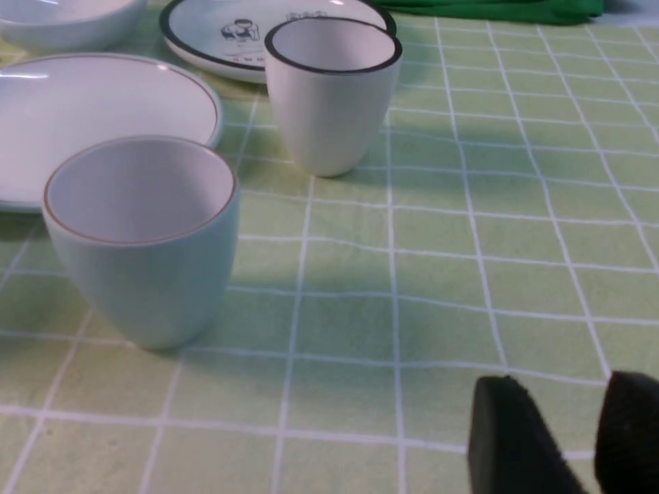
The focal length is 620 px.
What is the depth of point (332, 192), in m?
0.376
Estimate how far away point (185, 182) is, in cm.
27.8
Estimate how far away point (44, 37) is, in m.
0.455
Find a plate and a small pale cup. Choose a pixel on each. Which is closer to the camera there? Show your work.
Plate: at (50, 105), depth ≈ 41.4 cm
Small pale cup: at (141, 194), depth ≈ 28.0 cm
Compare the depths: 28.0 < 41.4
Closer: small pale cup
